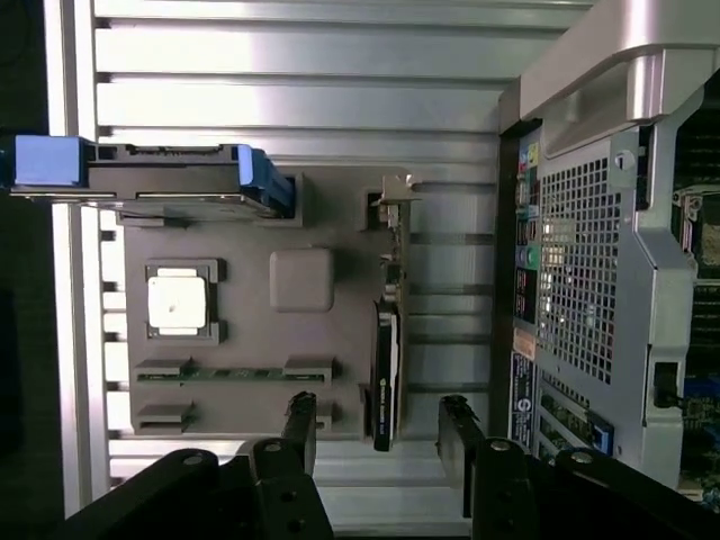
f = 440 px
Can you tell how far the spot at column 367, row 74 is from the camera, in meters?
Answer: 0.335 meters
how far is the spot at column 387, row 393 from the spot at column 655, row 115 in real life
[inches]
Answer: 7.7 inches
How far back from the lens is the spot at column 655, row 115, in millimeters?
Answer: 180 millimeters
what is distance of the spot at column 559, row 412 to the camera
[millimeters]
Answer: 277 millimeters
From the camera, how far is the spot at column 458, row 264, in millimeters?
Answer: 348 millimeters
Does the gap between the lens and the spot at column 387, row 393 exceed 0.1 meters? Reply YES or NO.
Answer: YES
